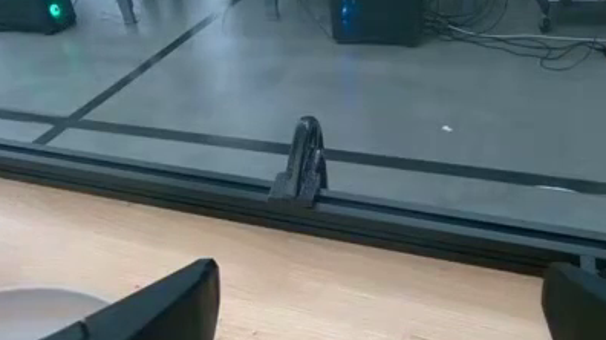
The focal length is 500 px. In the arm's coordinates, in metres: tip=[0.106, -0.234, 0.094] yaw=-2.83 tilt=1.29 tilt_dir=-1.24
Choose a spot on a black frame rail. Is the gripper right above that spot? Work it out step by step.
Black frame rail: at (354, 219)
Spot straight below the gripper: below the picture
Error right in the picture ≈ -0.006 m
Error up in the picture ≈ 0.141 m
Picture right, in the arm's axes = (cos(yaw), sin(yaw)) = (cos(-2.83), sin(-2.83)) = (-0.952, -0.307)
Picture up, in the arm's axes = (-sin(yaw), cos(yaw)) = (0.307, -0.952)
Move = error right × picture right + error up × picture up = -0.006 × (-0.952, -0.307) + 0.141 × (0.307, -0.952) = (0.049, -0.132) m
Target = tip + move = (0.106, -0.234) + (0.049, -0.132) = (0.155, -0.366) m
Distance to move = √(0.049² + (-0.132)²) = 0.141 m
Lined up (within 0.02 m)? 0.141 ≥ 0.02, so no
